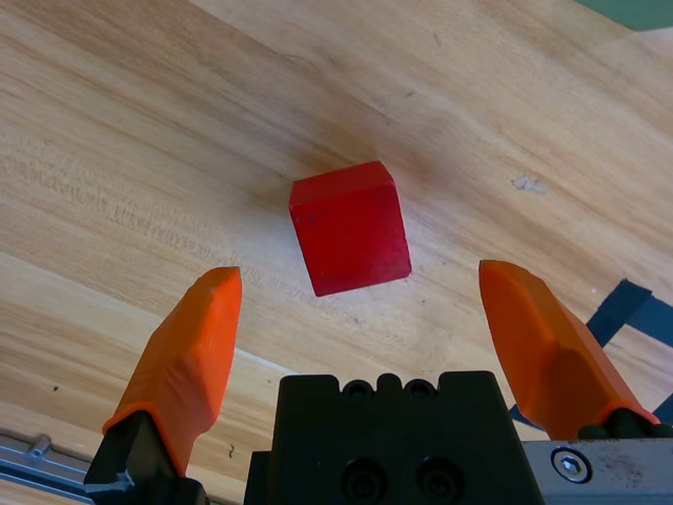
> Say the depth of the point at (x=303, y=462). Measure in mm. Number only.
60
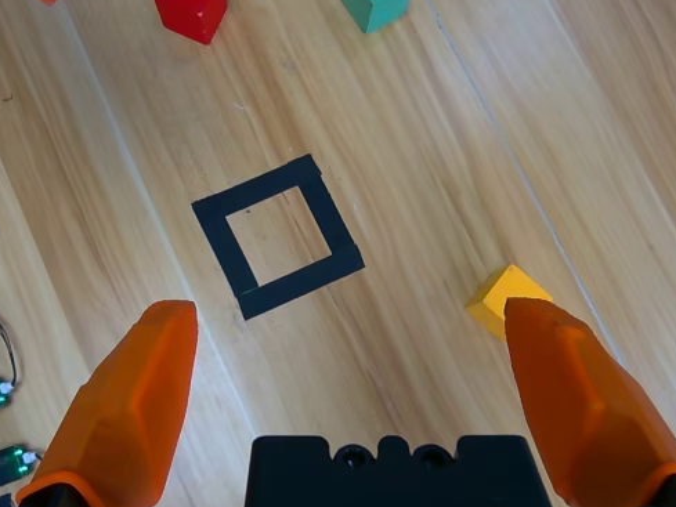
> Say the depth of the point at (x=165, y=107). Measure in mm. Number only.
441
